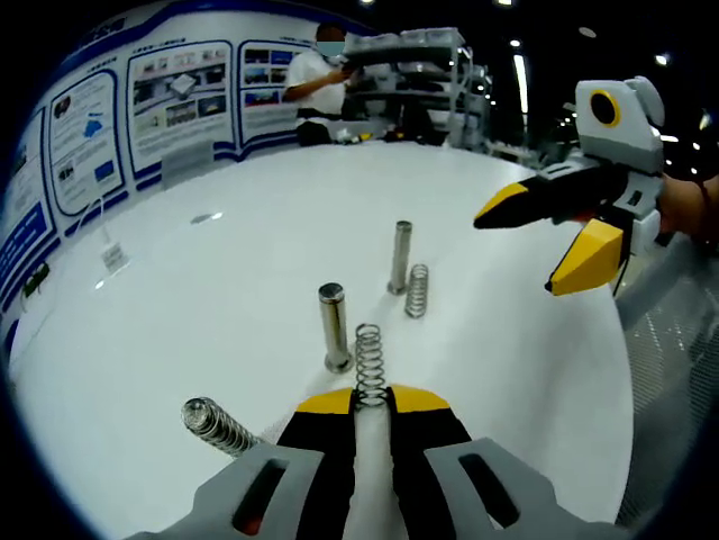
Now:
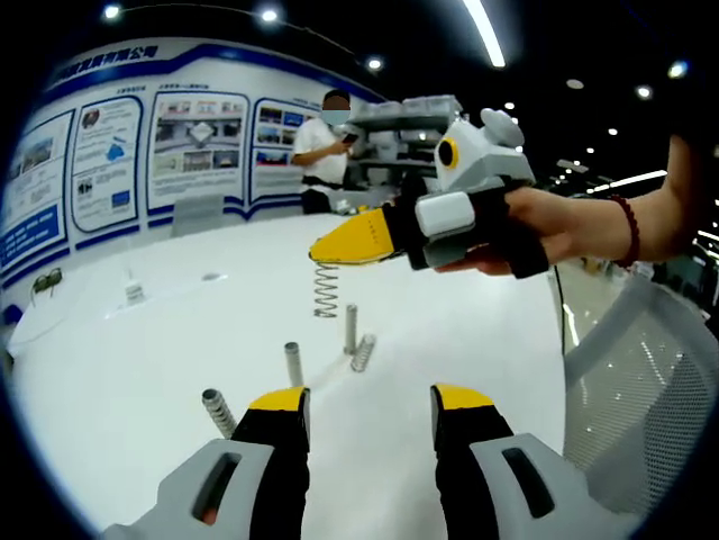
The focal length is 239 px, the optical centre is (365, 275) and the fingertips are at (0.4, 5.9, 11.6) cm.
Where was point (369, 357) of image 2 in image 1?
[426, 296]
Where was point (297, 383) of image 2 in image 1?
[337, 347]
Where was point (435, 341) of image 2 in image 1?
[496, 273]
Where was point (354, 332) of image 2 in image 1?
[405, 262]
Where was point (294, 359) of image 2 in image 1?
[334, 312]
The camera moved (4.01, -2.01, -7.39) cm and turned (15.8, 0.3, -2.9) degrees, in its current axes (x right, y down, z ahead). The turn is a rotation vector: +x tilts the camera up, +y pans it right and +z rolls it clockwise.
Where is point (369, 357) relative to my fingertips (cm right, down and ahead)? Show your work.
In image 1: (426, 296)
Lens distortion: small
Without the rotation = (426, 296) rotated by (-15.8, -0.3, 2.9) degrees = (426, 369)
Parallax in x = 426 - 369 = 57 px
Pixels from centre = 426 - 365 = 61 px
Depth = (focal length * move right - pixels from centre * move ahead) / parallax = (239 * 4.01 - 61 * (-7.39)) / 57 = (958.39 - (-450.79)) / 57 = 1409.18 / 57 = 24.7 cm
Right of the camera: about 0.4 cm
Down from the camera: about 8.8 cm
Offset = (right, down, depth) - fingertips = (0.4, 8.8, 24.7) - (0.4, 5.9, 11.6) = (0.0, 2.9, 13.1) cm
Would the fingertips close on that exact spot? no
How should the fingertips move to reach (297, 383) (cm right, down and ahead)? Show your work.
In image 1: (337, 347)
Lens distortion: too large to triangulate
Estimated depth: about 18.2 cm
Right of the camera: about -5.8 cm
Down from the camera: about 9.1 cm
Offset = (right, down, depth) - fingertips = (-5.8, 9.1, 18.2) - (0.4, 5.9, 11.6) = (-6.2, 3.2, 6.6) cm
Would the fingertips close on that exact spot? no
